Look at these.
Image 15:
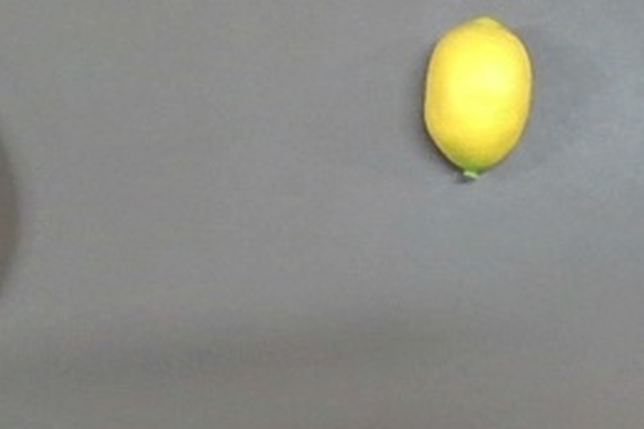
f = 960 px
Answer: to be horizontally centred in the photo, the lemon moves left.
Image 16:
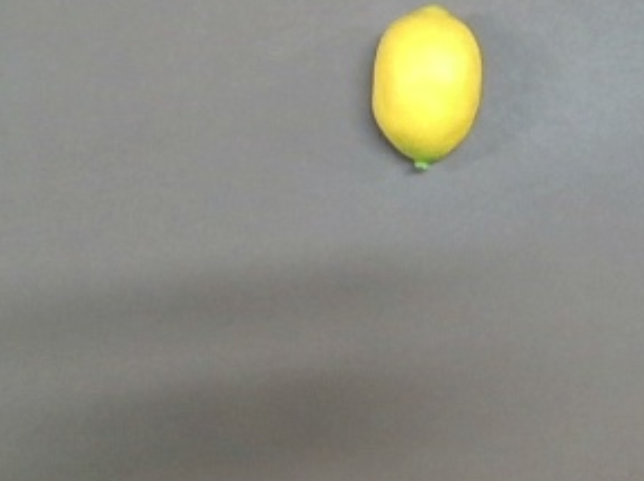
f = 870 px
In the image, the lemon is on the right.
